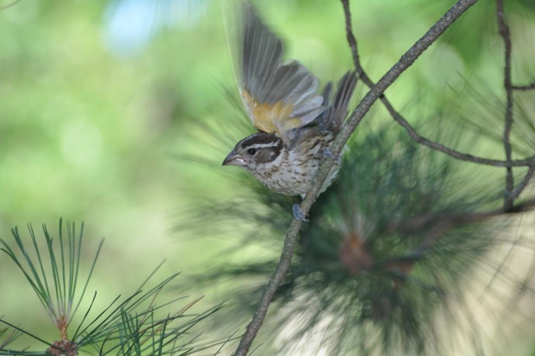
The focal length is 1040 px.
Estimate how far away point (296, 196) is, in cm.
77.1
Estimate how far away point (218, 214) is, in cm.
74.2
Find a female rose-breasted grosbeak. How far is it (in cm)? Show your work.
Position in the image: (283, 112)
Endpoints: (249, 4), (303, 216)
Size in the image = sqrt((303 - 249)^2 + (216 - 4)^2) = 219 px
Actual size ≈ 15.5 cm
Depth = focal length * actual size / size in the image = 1040 * 15.5 / 219 = 73.6 cm
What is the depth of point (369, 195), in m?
0.696
